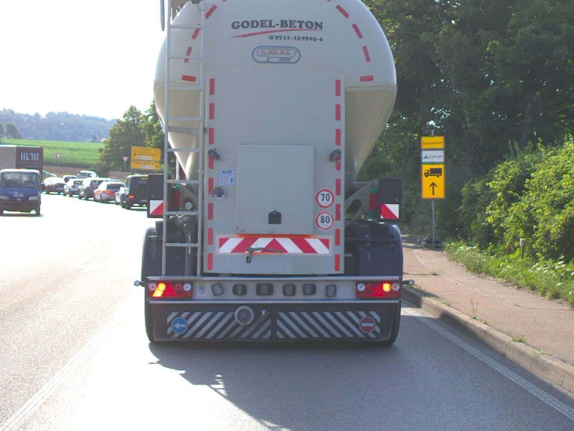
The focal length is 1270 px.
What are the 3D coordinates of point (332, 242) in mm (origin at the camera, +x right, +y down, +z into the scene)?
(428, 258, 12062)

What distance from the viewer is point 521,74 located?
32.2 metres

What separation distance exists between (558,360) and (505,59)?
82.9 ft

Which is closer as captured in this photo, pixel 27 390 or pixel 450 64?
pixel 27 390

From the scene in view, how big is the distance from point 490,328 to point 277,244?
2799mm

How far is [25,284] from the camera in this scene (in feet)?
66.6

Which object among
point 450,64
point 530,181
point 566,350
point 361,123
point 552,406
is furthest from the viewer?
point 450,64

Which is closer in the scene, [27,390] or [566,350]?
[27,390]

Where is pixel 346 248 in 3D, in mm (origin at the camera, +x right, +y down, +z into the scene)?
(563, 315, 12115)

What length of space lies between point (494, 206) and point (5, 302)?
14.0m

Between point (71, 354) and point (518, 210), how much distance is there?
608 inches

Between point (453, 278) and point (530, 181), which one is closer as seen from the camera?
point (453, 278)

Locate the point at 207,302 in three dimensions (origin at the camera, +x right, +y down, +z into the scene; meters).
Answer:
(-0.75, 0.81, 12.02)

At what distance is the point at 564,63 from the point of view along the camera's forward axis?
34.7m

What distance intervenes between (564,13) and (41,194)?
106ft

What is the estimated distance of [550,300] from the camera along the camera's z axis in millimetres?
17384

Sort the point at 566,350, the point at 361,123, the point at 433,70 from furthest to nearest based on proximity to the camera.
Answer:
the point at 433,70
the point at 361,123
the point at 566,350

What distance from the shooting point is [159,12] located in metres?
12.1

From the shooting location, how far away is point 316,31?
12.3 meters

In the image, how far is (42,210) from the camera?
59.3 metres

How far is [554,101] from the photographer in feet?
120

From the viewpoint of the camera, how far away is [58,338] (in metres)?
13.1

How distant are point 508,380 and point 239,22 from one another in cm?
431
